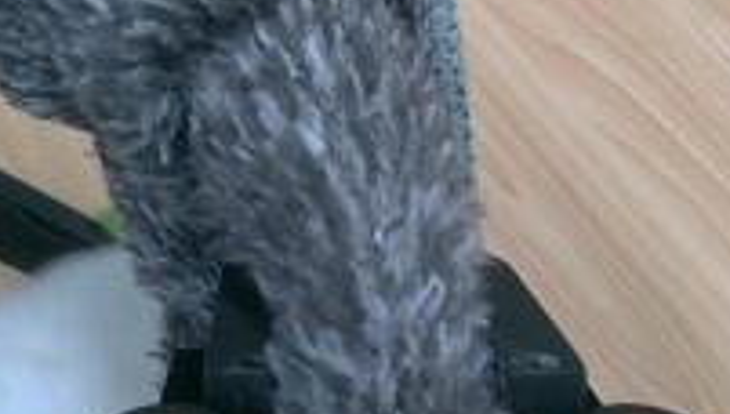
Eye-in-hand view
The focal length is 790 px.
The estimated depth of the point at (343,96) from the camera is 8.3cm.
The segment joining the point at (92,212) and the point at (452,230) has a length of 23.7cm.
distance from the point at (343,96) to the point at (281,49) is roughly 0.8cm
Along the optical axis, the point at (655,179) is offset behind the point at (452,230) by 23.0cm.
Looking at the point at (92,212) and the point at (263,208), what sits nearer the lens is the point at (263,208).
